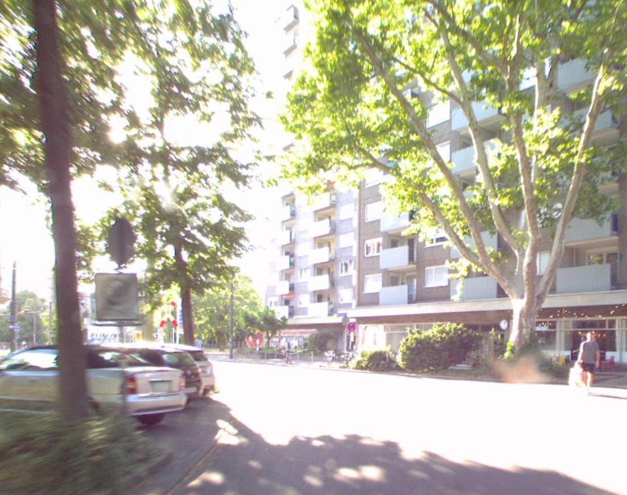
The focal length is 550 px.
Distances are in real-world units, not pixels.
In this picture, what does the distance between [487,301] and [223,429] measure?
81.6 feet

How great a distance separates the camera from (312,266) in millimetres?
60186

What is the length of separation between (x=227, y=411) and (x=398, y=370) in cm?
1703

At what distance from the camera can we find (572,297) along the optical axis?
88.8 feet

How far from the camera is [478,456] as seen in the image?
6.98 meters

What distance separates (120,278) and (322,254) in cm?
5056

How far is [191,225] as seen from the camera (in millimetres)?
19773

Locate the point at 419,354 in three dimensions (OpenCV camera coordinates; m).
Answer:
(5.32, 5.23, 26.79)

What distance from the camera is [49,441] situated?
5847 mm

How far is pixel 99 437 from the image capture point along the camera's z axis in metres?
5.51

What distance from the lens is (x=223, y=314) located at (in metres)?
79.3

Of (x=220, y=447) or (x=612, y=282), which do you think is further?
(x=612, y=282)

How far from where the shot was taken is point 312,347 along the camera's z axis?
47.8 metres

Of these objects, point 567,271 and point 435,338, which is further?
point 567,271

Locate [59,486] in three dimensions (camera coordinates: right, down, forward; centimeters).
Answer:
(-234, 220, 518)

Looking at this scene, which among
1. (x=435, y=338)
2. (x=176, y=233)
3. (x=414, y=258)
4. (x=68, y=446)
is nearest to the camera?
(x=68, y=446)

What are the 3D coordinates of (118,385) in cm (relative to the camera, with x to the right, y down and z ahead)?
(-299, 213, 880)

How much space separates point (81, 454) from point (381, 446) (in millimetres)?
4199

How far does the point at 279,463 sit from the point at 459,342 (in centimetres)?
1974

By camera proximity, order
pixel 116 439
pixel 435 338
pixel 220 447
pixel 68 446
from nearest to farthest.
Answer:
1. pixel 68 446
2. pixel 116 439
3. pixel 220 447
4. pixel 435 338

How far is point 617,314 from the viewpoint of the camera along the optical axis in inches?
1035

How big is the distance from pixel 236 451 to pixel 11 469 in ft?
9.95

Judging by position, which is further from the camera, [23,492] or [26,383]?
[26,383]
